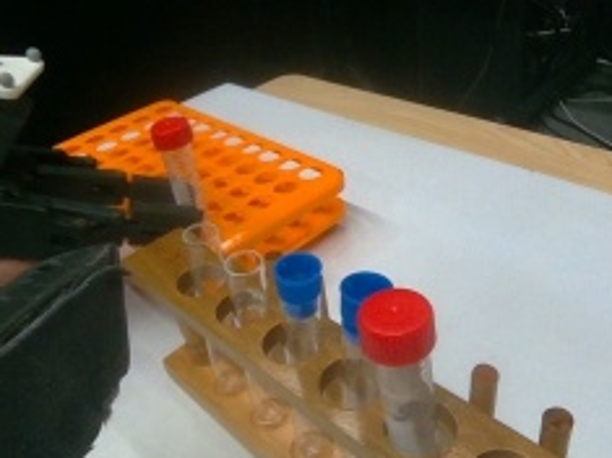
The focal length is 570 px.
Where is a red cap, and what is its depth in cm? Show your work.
Position in the image: (394, 318)
Opposite edges: (395, 290), (395, 365)
Apparent size = 365 - 290 = 75 px
True size ≈ 2.1 cm
Distance from the camera = focal length · true size / apparent size = 570 · 2.1 / 75 = 16.0 cm
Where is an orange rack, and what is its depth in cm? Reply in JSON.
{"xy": [272, 188], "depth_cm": 37.7}
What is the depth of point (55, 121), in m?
1.078
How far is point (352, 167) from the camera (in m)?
0.482
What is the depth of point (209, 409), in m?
0.289
